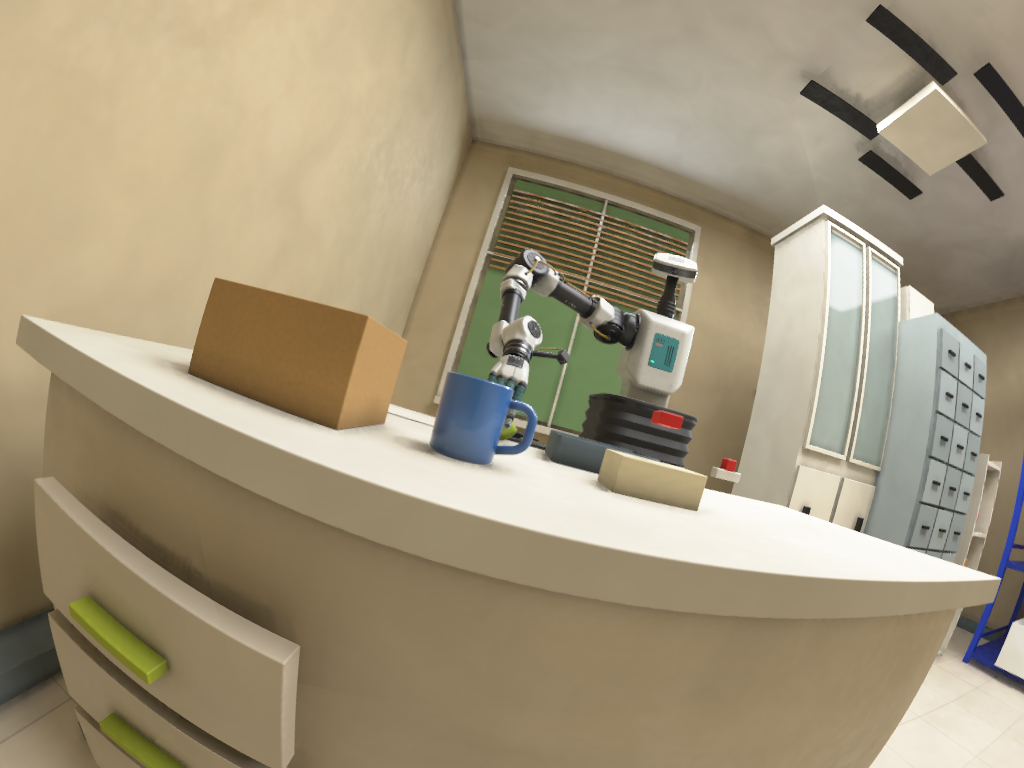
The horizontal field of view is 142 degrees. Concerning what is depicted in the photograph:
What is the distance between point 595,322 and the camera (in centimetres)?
123.4

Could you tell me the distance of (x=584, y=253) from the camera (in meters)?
3.081

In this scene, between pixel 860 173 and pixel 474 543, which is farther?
pixel 860 173

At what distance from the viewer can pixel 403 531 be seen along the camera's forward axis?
0.250m

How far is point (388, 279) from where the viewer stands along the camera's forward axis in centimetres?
242.9

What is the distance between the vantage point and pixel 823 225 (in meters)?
1.580

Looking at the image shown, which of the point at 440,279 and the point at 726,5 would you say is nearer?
the point at 726,5

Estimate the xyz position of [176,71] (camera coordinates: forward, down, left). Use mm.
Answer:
(514, -702, 754)

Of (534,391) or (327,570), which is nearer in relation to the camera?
(327,570)

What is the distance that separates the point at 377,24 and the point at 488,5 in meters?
0.957

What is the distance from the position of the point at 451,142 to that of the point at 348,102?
5.150 ft

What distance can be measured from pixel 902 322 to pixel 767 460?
1131 mm

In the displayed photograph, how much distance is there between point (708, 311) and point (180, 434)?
348.1 cm

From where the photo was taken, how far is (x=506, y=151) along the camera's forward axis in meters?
3.165

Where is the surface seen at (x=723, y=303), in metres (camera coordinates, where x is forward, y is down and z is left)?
(3.117, -0.675, -1.774)

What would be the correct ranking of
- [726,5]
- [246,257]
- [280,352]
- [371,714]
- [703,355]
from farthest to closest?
1. [703,355]
2. [726,5]
3. [246,257]
4. [280,352]
5. [371,714]

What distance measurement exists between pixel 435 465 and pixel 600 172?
3.466m

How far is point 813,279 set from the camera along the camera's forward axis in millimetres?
1638

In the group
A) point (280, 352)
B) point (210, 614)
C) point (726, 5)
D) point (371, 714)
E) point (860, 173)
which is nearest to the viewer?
point (210, 614)

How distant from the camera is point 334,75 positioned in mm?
1101

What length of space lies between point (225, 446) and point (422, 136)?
2433mm

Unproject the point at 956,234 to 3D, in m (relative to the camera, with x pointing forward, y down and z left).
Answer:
(1.694, -1.155, -3.434)

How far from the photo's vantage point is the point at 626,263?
309.6cm
